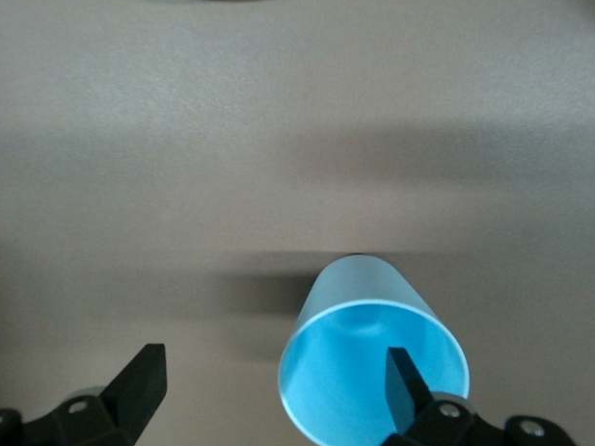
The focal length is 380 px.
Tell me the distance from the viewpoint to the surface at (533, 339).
22.9 cm
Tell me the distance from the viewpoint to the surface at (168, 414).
25.8 cm
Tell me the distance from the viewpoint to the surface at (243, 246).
22.5 cm
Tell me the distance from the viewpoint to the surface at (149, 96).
20.7 cm
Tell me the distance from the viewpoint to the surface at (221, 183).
21.6 cm
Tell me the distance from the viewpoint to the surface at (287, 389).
15.5 cm
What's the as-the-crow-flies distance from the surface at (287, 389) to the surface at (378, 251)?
9.9 cm
